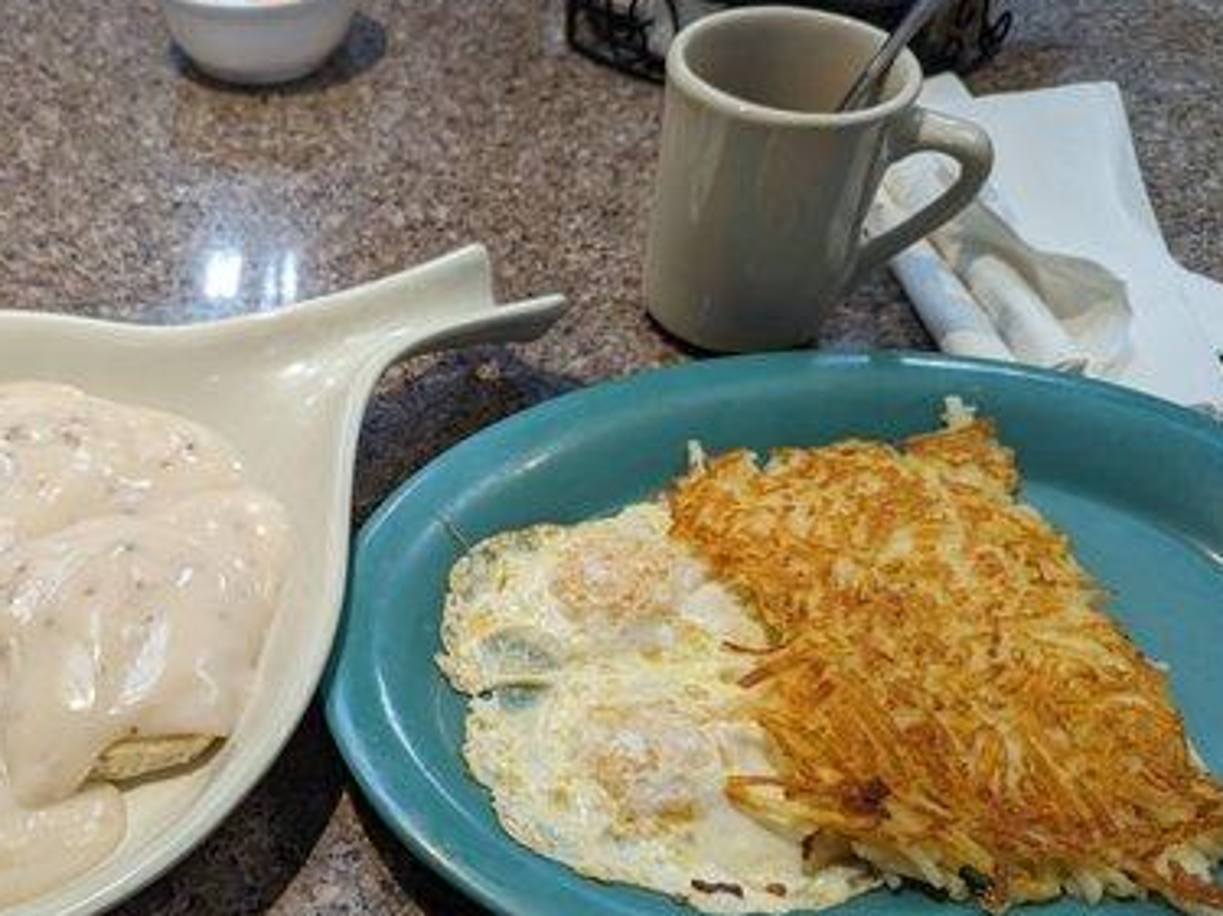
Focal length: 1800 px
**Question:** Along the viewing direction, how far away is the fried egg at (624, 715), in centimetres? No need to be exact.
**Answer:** Around 44 centimetres

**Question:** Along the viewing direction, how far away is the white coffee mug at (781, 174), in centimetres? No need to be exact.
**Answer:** Around 50 centimetres

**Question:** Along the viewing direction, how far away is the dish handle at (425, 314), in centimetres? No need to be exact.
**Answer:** Around 51 centimetres

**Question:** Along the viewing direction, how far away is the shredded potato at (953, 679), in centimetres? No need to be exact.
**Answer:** Around 44 centimetres

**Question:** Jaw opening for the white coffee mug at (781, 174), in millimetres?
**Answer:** Around 80 millimetres

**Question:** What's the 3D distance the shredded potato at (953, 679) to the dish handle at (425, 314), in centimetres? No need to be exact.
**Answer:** Around 18 centimetres

